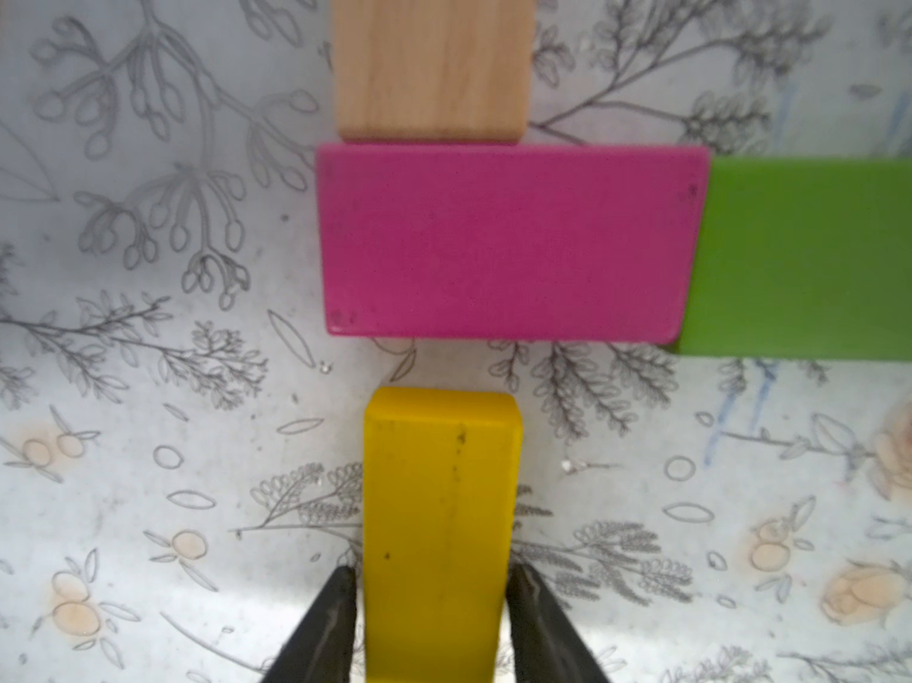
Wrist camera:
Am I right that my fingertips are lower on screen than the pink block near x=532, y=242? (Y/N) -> Y
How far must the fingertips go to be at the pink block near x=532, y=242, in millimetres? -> around 76 millimetres
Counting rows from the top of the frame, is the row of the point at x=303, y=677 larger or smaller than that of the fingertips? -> larger
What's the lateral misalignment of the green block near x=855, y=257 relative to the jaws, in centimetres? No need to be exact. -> 7 centimetres to the right
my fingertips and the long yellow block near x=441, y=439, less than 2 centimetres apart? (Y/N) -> N
